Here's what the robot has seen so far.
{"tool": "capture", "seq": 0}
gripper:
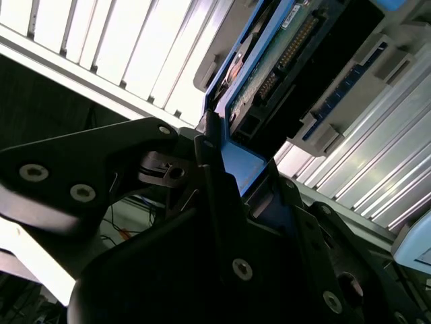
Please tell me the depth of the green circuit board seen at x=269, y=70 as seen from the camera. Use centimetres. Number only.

12.1

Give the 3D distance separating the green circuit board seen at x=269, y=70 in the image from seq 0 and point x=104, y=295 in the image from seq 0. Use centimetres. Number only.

10.7

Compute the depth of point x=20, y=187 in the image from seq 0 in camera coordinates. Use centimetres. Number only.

6.2

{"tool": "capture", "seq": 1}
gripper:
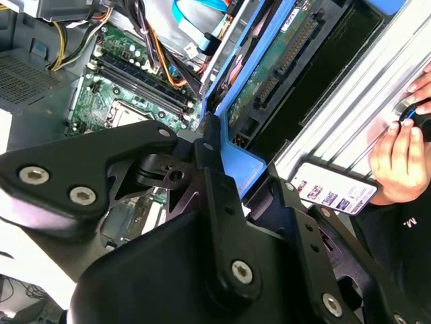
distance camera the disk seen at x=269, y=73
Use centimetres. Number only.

12.1

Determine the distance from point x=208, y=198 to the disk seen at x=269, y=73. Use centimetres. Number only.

6.9

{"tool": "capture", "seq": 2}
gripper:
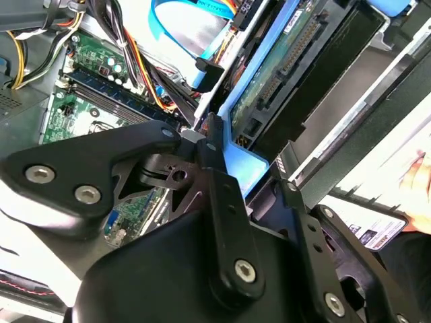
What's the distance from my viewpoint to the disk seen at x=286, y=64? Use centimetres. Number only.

11.9

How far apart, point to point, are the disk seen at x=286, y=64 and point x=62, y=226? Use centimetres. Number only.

10.6

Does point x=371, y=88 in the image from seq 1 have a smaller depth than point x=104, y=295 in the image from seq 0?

no

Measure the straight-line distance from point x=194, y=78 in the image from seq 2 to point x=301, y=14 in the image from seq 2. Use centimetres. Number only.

5.4

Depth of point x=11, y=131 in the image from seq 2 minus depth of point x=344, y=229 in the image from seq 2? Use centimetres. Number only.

17.3

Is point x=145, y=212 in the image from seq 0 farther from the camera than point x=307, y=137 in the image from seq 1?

yes

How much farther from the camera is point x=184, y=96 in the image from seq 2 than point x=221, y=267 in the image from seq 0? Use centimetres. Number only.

19.4

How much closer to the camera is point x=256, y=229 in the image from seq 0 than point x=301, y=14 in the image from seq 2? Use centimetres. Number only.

2.5

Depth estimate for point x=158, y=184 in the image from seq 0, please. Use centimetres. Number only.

10.7

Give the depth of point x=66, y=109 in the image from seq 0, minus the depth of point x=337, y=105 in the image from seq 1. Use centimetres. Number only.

85.2

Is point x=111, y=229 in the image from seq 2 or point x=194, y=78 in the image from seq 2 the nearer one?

point x=194, y=78 in the image from seq 2

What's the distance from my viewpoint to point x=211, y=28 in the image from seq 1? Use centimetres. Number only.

36.7

